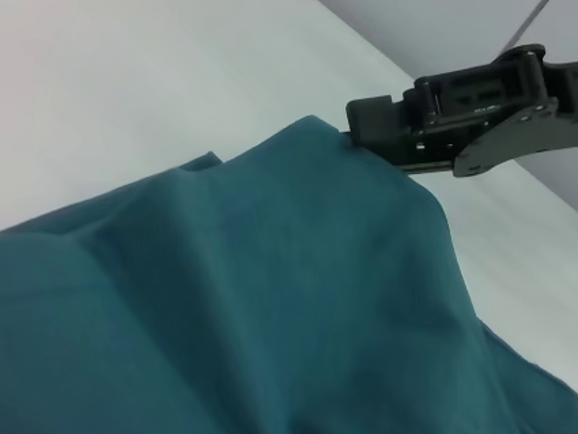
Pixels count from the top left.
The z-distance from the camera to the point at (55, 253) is 27.4 cm.
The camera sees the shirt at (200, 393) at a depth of 26.4 cm.
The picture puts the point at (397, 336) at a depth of 33.9 cm.
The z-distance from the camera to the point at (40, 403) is 22.6 cm.
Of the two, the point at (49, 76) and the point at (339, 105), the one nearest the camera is the point at (49, 76).
